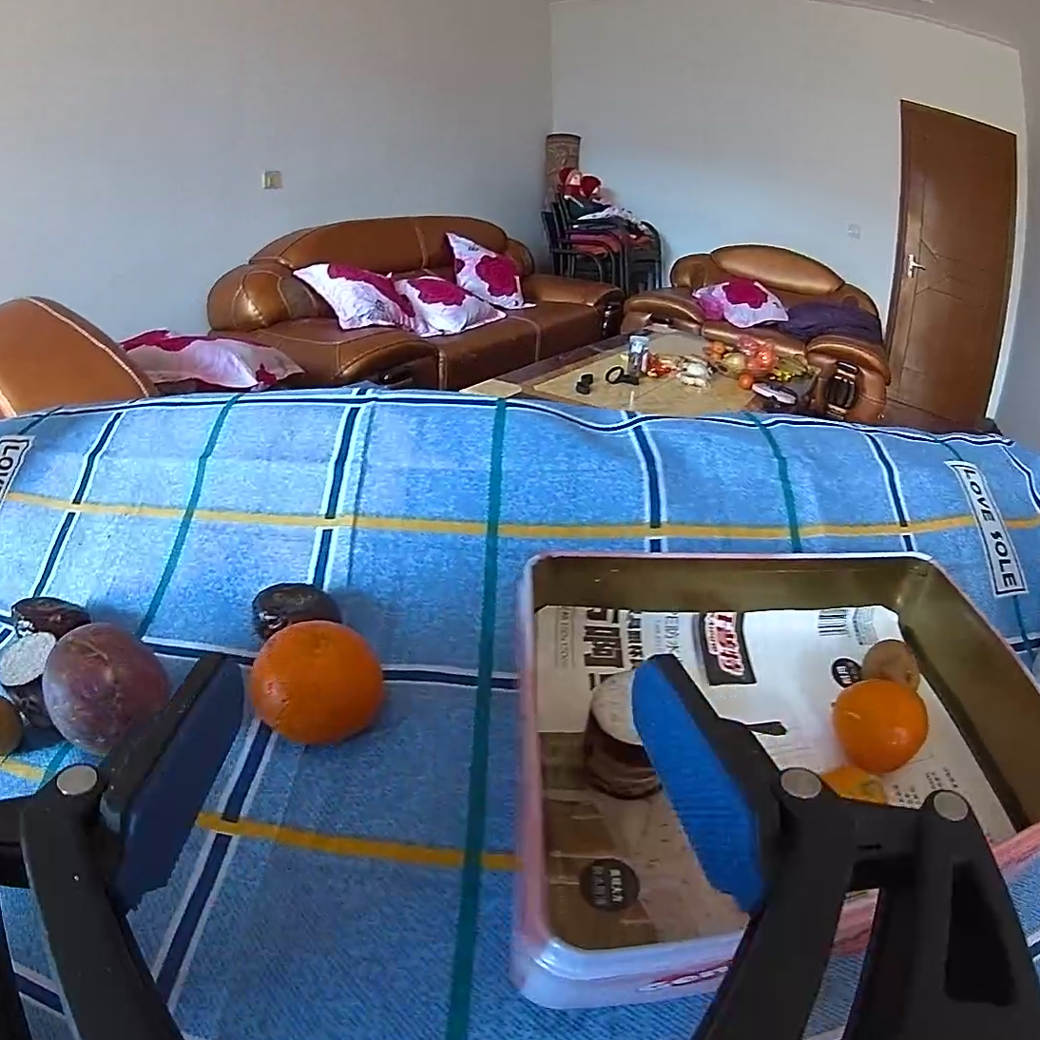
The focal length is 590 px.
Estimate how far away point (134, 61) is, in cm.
161.6
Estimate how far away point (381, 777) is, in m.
0.180
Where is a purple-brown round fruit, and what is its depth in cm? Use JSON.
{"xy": [103, 681], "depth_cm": 16.3}
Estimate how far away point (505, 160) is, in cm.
344.3
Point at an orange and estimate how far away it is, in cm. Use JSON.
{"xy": [319, 685], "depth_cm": 18.3}
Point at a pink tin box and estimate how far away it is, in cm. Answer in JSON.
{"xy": [599, 934], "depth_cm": 12.5}
